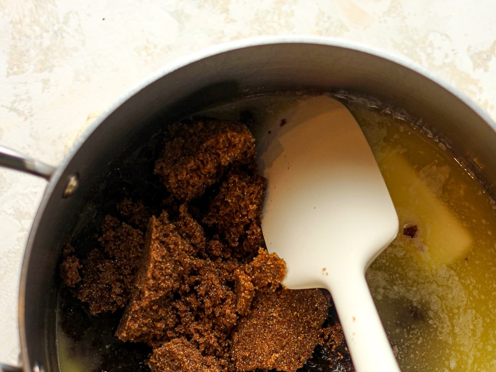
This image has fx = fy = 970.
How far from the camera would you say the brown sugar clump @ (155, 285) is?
40 cm
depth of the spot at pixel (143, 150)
43 cm
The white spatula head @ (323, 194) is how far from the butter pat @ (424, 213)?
5 cm
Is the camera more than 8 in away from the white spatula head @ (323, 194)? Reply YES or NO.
YES
